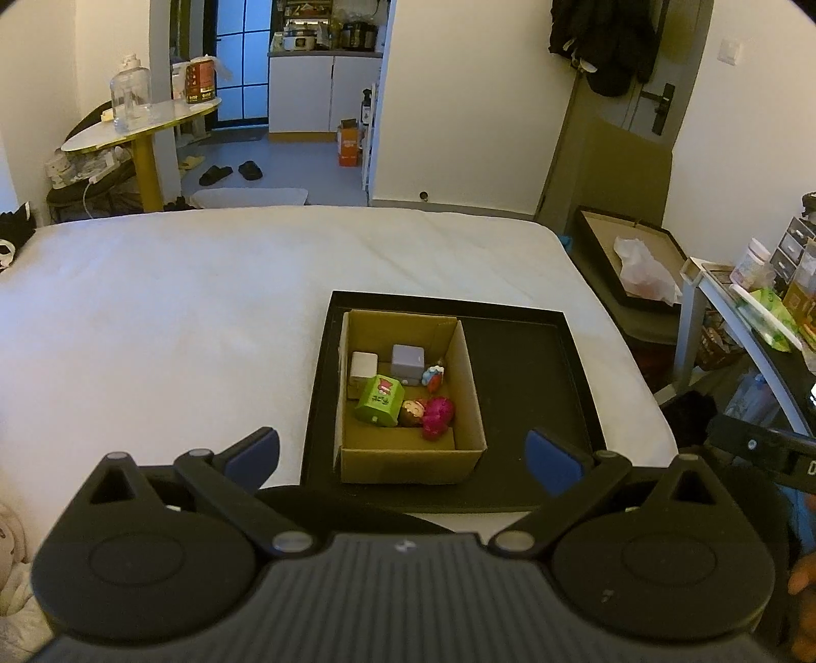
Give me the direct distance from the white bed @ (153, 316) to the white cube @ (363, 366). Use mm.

400 mm.

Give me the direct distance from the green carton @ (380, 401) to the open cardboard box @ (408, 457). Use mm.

101 mm.

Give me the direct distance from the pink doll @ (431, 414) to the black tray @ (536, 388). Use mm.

199 mm.

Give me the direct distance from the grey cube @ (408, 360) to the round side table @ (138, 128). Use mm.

910 mm.

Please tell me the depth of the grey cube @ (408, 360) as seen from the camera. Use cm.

50.9 cm.

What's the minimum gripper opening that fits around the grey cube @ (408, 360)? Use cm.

4.5 cm.

